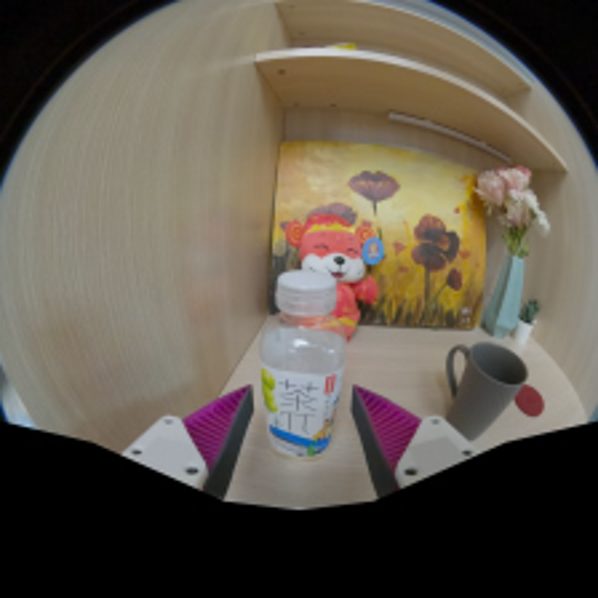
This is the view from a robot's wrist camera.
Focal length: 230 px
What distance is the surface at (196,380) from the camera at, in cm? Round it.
The surface at (196,380) sits about 23 centimeters away.
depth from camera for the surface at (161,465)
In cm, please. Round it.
It's about 6 centimeters away.
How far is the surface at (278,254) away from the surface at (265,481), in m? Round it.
About 0.40 meters, straight-line.
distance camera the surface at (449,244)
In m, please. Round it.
Maybe 0.42 meters.
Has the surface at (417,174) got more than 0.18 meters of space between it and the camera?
Yes.
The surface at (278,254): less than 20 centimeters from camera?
No.
